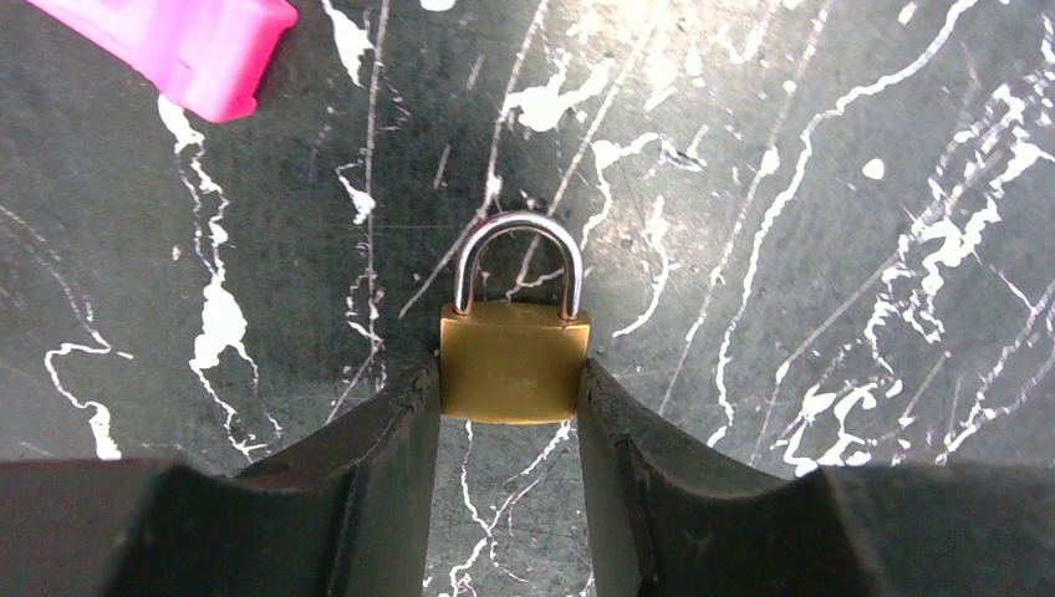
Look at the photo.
Query: How far off is the brass padlock from whoever took this picture (mm)?
Result: Around 131 mm.
Query: So how far away from us is the steel shackle in this picture (mm)?
Result: Roughly 126 mm from the viewpoint.
Query: is the brass padlock thinner than 57 mm across
Result: yep
Query: I need the actual distance from the brass padlock at (510, 342) to the steel shackle at (510, 220), not the on-screen one. Report lengths in mm.
Result: Approximately 29 mm.
